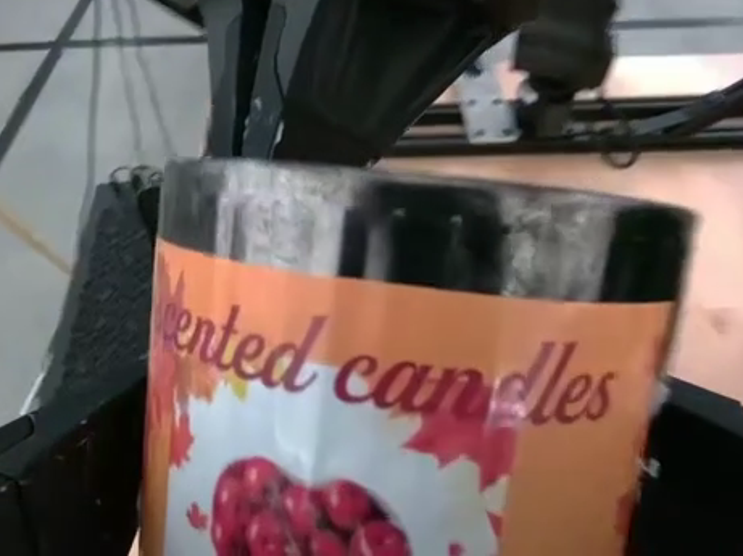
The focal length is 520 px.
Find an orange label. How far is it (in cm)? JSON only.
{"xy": [390, 419], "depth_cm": 5.8}
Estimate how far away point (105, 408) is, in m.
0.078
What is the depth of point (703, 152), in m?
0.566
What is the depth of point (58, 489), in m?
0.066
